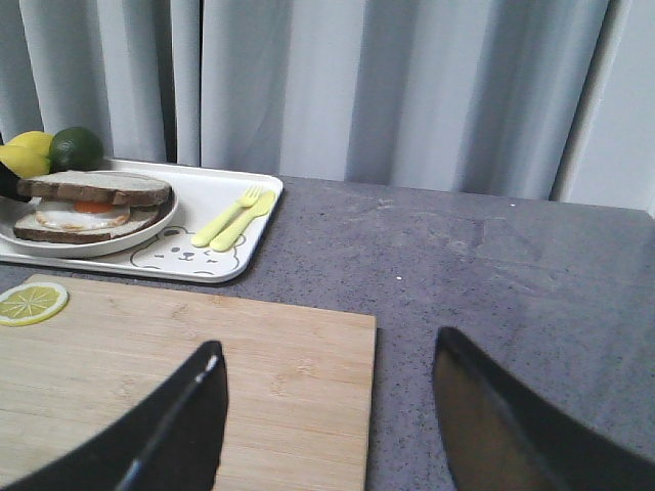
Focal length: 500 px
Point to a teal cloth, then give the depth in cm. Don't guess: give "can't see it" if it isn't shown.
can't see it
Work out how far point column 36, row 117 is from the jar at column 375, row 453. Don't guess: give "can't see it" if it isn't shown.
can't see it
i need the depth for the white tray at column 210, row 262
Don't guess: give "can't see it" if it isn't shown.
54.1 centimeters
